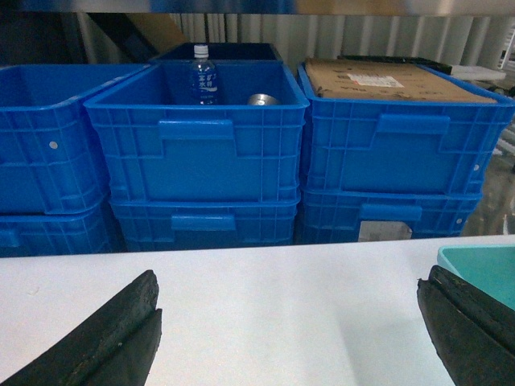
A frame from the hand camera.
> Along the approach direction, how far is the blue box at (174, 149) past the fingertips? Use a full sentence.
Counting only the direction the gripper points, the blue box at (174, 149) is ahead of the jaw tips by 0.375 meters.
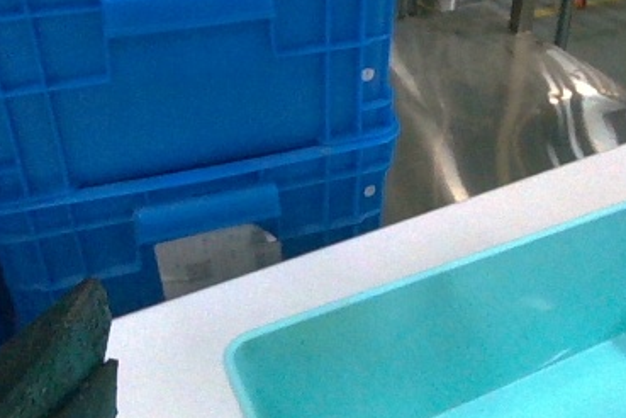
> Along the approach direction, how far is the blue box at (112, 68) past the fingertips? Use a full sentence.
Counting only the direction the gripper points, the blue box at (112, 68) is ahead of the jaw tips by 0.323 meters.
